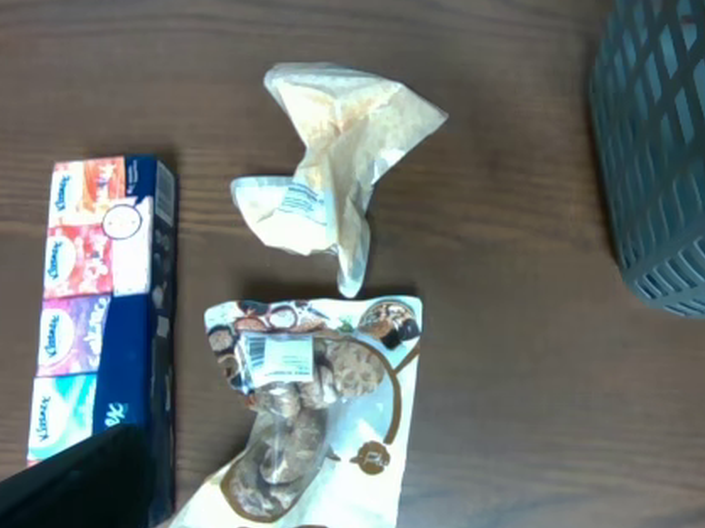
[request] Give the horizontal offset in the image from the fingertips to the crumpled beige packet at (339, 144). Report lengths in cm.
[reply] 5.2 centimetres to the left.
[request] left/right distance from the fingertips to the tissue multipack at (103, 311)
Report lengths in cm.
[reply] 20.9 centimetres to the left.
[request] how far till the fingertips are even with the crumpled beige packet at (339, 144)
Report lengths in cm.
[reply] 33.6 centimetres.
[request] How big is the sideways gap from the hand to the brown-and-white cookie bag at (316, 447), and which way? Report lengths in cm.
[reply] 6.3 centimetres to the left.
[request] Depth reading at the tissue multipack at (103, 311)? Report lengths in cm.
[reply] 37.2 centimetres.
